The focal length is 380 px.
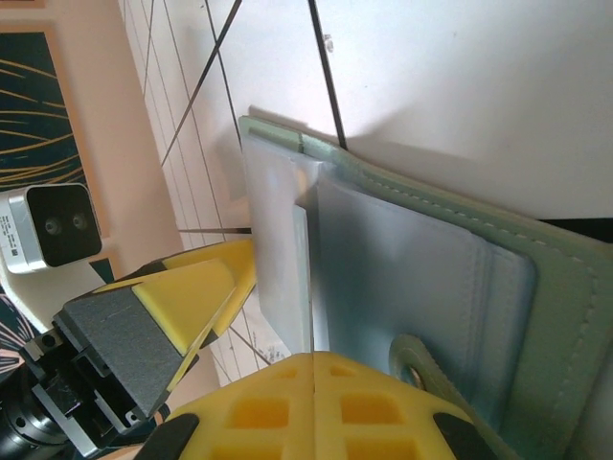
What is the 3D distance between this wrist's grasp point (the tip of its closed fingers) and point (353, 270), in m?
0.031

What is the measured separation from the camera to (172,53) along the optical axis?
0.299m

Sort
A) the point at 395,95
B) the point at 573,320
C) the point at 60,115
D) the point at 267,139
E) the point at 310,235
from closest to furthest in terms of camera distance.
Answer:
1. the point at 573,320
2. the point at 395,95
3. the point at 310,235
4. the point at 267,139
5. the point at 60,115

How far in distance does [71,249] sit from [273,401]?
17.8cm

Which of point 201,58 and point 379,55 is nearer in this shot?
point 379,55

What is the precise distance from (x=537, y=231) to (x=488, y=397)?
37 millimetres

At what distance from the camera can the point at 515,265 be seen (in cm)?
6.5

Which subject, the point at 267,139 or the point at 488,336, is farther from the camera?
the point at 267,139

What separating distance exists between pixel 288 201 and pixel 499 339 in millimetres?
88

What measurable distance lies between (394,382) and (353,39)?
0.274 feet

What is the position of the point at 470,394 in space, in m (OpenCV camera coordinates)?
(0.035, 0.034, 0.080)

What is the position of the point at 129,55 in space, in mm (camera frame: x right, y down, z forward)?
(-278, -282, 591)

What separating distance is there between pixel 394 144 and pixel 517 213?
3.6cm

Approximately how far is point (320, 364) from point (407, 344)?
0.022 meters

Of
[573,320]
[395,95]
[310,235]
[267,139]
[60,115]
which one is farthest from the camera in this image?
[60,115]

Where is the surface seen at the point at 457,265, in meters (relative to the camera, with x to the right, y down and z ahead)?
(0.030, 0.006, 0.075)

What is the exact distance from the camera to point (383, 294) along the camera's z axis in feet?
0.324

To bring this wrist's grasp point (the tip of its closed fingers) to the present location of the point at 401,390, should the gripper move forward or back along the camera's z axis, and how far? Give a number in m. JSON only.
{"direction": "back", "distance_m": 0.023}

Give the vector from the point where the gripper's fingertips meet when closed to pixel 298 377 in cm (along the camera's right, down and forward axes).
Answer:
(-0.4, -0.5, -1.6)

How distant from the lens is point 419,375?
85 millimetres

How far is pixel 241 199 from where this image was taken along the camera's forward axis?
0.755 feet

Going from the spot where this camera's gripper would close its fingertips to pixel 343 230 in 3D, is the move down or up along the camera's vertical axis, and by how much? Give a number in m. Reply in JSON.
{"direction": "up", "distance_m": 0.035}

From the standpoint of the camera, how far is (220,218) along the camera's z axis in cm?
29.6

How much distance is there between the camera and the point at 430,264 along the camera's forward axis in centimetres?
8.1

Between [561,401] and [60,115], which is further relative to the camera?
[60,115]

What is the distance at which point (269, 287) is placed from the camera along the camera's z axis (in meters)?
0.179

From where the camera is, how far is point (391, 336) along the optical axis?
10.0 centimetres
